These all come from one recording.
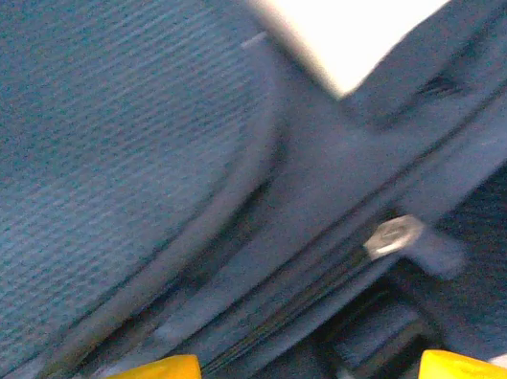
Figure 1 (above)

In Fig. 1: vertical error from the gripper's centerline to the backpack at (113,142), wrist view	Up by 0.06 m.
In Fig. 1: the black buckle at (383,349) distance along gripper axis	0.02 m.
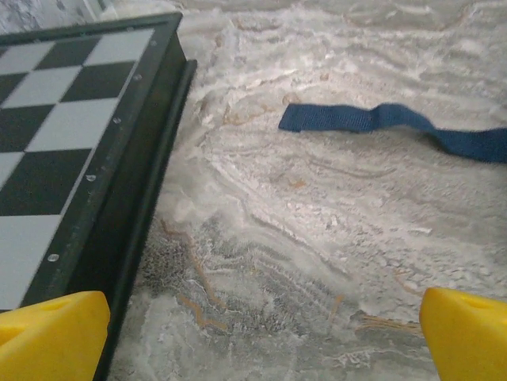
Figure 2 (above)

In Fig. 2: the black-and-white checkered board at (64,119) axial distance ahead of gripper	0.10 m.
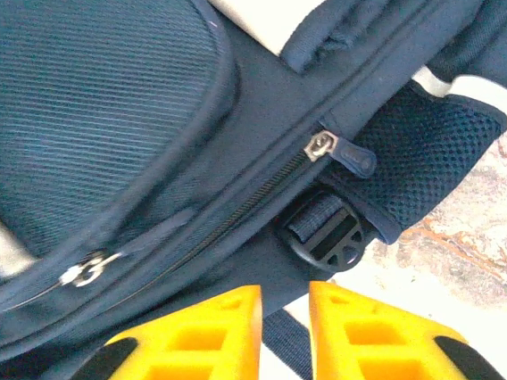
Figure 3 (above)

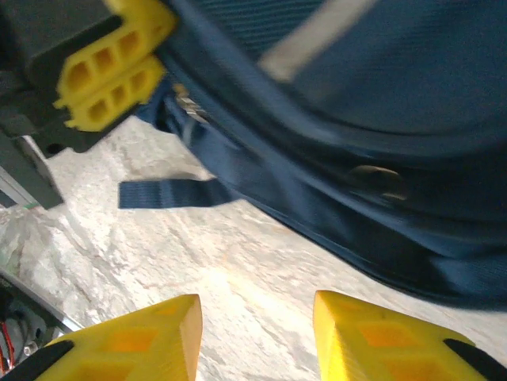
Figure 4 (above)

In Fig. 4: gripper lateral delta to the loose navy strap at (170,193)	Left by 0.07 m.
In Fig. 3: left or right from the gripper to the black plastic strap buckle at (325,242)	Right.
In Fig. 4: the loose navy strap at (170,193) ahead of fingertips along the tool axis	0.17 m.
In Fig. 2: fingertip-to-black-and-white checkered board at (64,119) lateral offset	Left by 0.11 m.
